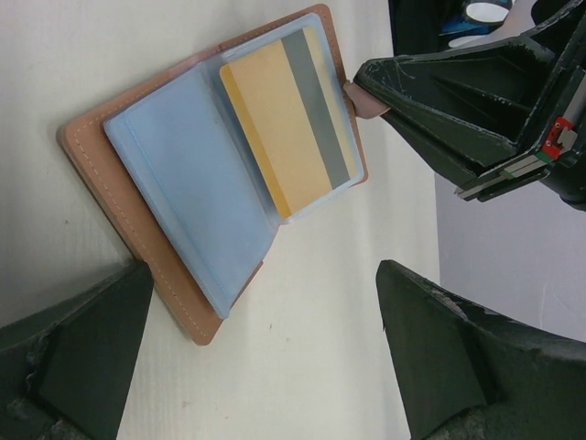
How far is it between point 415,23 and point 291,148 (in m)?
0.438

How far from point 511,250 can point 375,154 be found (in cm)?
37.5

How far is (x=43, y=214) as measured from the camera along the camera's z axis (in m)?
0.119

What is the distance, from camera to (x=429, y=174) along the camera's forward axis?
1.989 feet

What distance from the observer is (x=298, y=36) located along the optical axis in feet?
0.612

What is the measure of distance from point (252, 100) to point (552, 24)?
0.505 feet

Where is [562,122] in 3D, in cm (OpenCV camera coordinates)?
(11.6, -4.2, 17.6)

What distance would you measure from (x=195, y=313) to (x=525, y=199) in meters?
0.622

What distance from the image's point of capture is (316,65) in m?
0.194

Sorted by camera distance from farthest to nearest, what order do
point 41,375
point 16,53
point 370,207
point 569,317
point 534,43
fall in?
point 569,317, point 370,207, point 534,43, point 16,53, point 41,375

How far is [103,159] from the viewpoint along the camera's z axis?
131 mm

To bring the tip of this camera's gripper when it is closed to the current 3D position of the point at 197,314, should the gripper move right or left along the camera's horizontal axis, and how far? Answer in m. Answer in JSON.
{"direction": "left", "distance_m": 0.029}

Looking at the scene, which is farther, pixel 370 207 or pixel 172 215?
pixel 370 207

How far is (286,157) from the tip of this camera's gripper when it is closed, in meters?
0.069

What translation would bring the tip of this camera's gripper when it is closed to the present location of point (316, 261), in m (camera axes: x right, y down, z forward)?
(0.027, 0.010, 0.127)

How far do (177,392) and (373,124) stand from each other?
12.46 inches

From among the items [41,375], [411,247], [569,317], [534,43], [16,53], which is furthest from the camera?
[569,317]

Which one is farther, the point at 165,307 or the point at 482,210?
the point at 482,210

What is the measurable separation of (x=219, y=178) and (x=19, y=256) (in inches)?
3.28

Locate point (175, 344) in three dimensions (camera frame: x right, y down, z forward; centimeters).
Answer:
(-4.9, 5.2, 16.2)

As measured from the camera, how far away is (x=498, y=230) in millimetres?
653

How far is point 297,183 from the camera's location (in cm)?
20.3

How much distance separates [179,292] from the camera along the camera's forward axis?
0.515 ft

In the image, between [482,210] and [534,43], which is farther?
[482,210]

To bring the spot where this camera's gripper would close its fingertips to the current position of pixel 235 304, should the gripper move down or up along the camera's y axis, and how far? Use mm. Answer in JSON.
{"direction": "down", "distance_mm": 24}

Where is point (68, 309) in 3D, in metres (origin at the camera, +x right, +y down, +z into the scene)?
(-0.055, 0.022, 0.093)

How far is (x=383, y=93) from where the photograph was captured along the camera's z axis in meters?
0.196
